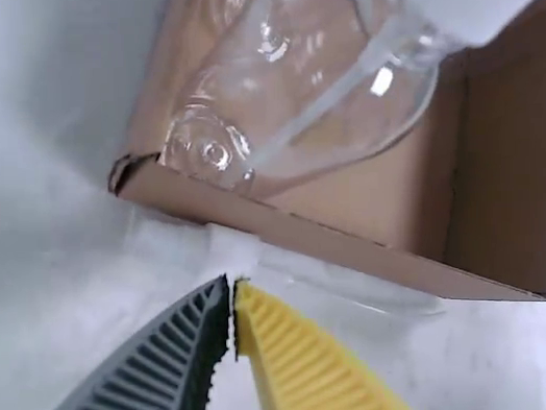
> Could you estimate how far the box at 351,255 is from the camera? Use centimetres. Just the number.
17.7
> Give me the range from the camera to the spot at 517,341. Use centimetres. Just the number.
24.3
> So how far away from us is the spot at 342,322 in this picture? Use centimetres. Just the number.
19.9
